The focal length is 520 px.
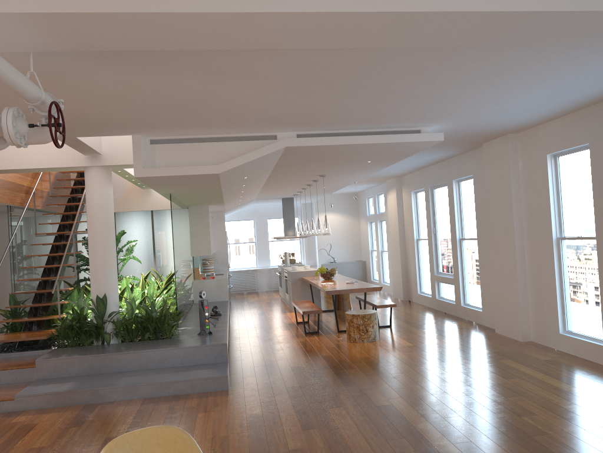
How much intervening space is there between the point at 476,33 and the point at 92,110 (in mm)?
3088

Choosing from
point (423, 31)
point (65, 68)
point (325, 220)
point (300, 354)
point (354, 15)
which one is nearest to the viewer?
point (354, 15)

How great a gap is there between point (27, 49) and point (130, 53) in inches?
22.6

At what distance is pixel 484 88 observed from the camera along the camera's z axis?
14.6 ft

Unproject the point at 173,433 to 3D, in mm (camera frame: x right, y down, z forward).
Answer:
(-572, 921, 2330)

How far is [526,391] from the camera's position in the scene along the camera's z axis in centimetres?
478

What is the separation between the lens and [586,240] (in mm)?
5733

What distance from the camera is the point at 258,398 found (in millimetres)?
5075

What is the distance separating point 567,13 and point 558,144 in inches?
142

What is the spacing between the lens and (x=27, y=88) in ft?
8.90

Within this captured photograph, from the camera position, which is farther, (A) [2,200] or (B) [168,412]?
(A) [2,200]

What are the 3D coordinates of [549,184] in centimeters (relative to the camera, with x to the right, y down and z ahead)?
(295, -50, 622)

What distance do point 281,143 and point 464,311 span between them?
4.84 metres

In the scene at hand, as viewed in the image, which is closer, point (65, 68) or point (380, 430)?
point (65, 68)

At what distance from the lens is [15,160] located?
635 centimetres

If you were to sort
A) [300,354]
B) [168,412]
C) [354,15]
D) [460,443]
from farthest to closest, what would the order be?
1. [300,354]
2. [168,412]
3. [460,443]
4. [354,15]

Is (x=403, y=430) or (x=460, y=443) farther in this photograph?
(x=403, y=430)

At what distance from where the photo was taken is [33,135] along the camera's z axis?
314cm

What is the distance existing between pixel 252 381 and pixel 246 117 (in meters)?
2.82

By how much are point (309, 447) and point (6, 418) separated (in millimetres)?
3069

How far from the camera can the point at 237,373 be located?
607cm

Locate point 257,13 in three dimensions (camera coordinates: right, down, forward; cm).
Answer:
(-21, -102, 251)

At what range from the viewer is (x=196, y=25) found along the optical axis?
261 cm
